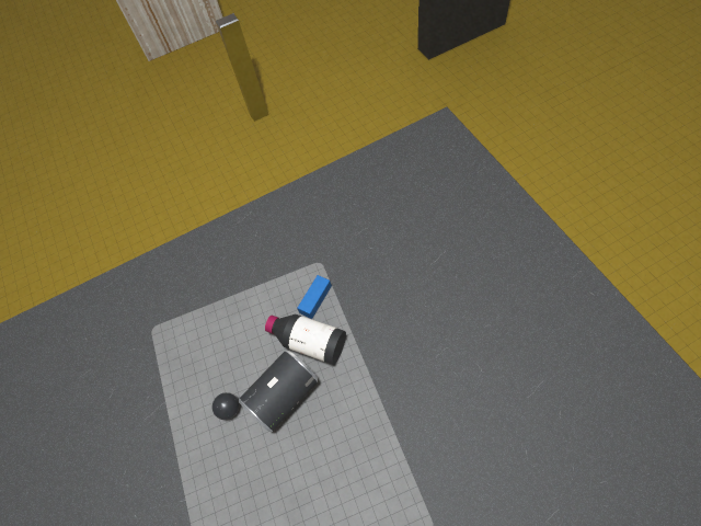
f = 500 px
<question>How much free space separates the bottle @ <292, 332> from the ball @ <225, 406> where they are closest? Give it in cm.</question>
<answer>~11.0 cm</answer>
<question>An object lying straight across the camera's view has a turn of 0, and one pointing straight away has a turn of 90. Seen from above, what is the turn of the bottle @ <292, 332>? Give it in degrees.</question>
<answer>~21 deg</answer>
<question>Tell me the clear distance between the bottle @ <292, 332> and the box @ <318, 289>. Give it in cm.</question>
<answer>~1.1 cm</answer>
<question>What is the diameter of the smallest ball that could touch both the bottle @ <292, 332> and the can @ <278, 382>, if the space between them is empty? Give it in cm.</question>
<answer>~0.8 cm</answer>
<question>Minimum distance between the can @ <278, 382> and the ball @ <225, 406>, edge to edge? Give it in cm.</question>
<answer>~0.9 cm</answer>
